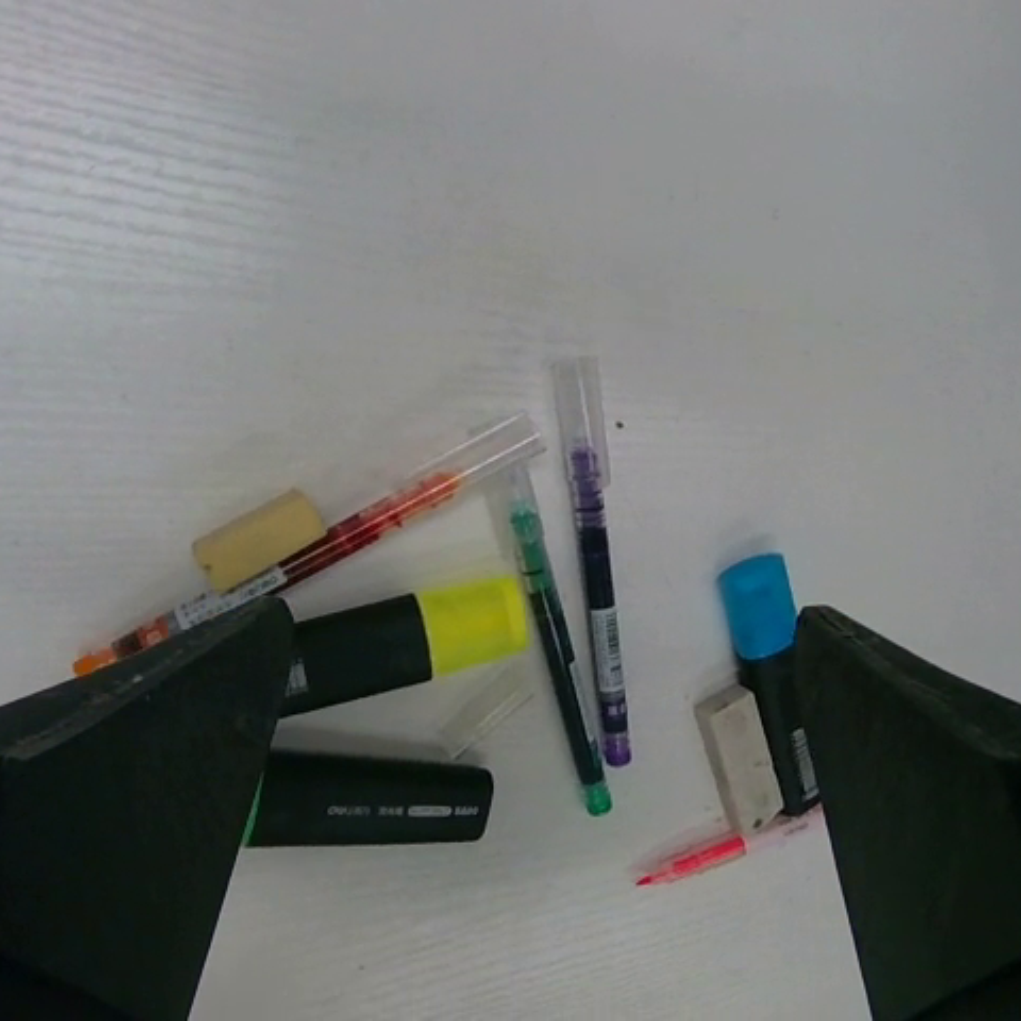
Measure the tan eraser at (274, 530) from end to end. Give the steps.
Real span: about 3.1 cm
Edge pixels: (204, 570), (313, 509)
Apparent span = sqrt((313 - 204)^2 + (570 - 509)^2) = 125 px
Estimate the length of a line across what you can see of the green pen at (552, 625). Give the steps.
Real span: about 12.2 cm
Edge pixels: (510, 472), (604, 813)
Apparent span = sqrt((604 - 510)^2 + (813 - 472)^2) = 354 px
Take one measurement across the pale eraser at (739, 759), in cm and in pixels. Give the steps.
Real span: about 2.3 cm
Edge pixels: (711, 768), (768, 752)
Apparent span = sqrt((768 - 711)^2 + (768 - 752)^2) = 59 px
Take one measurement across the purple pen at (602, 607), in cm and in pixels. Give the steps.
Real span: about 13.8 cm
Edge pixels: (574, 361), (621, 764)
Apparent span = sqrt((621 - 574)^2 + (764 - 361)^2) = 406 px
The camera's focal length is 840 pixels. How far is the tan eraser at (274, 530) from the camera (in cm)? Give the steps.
Depth = focal length * real span / apparent span = 840 * 3.1 / 125 = 20.8 cm
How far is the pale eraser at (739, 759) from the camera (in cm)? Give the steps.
Depth = focal length * real span / apparent span = 840 * 2.3 / 59 = 32.7 cm
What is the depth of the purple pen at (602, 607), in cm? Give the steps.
Depth = focal length * real span / apparent span = 840 * 13.8 / 406 = 28.6 cm
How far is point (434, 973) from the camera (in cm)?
27.5
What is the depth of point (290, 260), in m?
0.229
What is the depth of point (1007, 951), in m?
0.076
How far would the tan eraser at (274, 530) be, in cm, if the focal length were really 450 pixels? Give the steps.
Depth = focal length * real span / apparent span = 450 * 3.1 / 125 = 11.2 cm
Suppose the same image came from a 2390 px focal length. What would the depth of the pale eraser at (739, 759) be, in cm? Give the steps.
Depth = focal length * real span / apparent span = 2390 * 2.3 / 59 = 93.2 cm
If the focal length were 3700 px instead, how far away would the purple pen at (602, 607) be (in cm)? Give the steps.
Depth = focal length * real span / apparent span = 3700 * 13.8 / 406 = 125.8 cm
